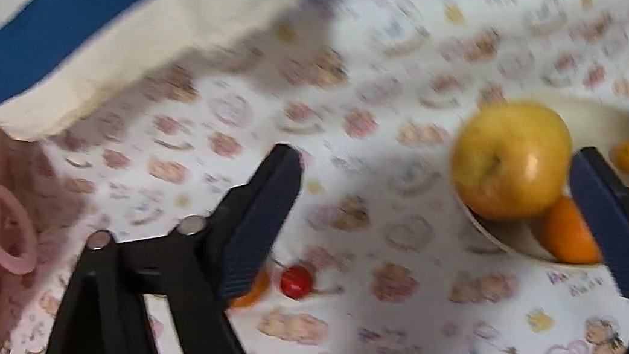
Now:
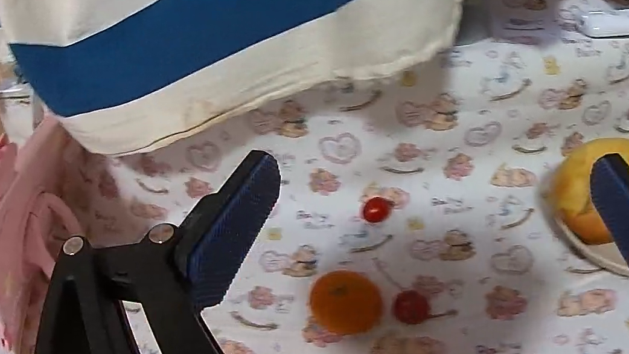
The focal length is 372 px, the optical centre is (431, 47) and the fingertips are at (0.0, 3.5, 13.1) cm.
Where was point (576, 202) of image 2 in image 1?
[471, 176]
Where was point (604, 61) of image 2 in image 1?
[521, 8]
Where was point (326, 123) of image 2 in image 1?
[214, 86]
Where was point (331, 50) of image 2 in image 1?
[185, 15]
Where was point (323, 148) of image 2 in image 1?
[216, 111]
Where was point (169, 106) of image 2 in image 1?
[63, 88]
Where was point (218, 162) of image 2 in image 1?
[124, 132]
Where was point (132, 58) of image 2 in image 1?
[31, 45]
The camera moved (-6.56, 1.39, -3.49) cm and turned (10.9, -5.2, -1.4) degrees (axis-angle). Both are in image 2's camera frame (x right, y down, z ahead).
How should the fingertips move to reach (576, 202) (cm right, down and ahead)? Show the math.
Same point in image 1: (471, 176)
Lens distortion: too large to triangulate
Estimated depth ~ 24.9 cm
Right of the camera ~ 11.0 cm
Down from the camera ~ 11.8 cm
Offset = (right, down, depth) - fingertips = (11.0, 11.8, 24.9) - (0.0, 3.5, 13.1) = (11.0, 8.3, 11.8) cm
Between the fingers? no
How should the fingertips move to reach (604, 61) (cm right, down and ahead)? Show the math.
Same point in image 1: (521, 8)
Lens distortion: too large to triangulate
Estimated depth ~ 33.7 cm
Right of the camera ~ 17.0 cm
Down from the camera ~ 1.4 cm
Offset = (right, down, depth) - fingertips = (17.0, 1.4, 33.7) - (0.0, 3.5, 13.1) = (17.0, -2.1, 20.6) cm
Between the fingers? no
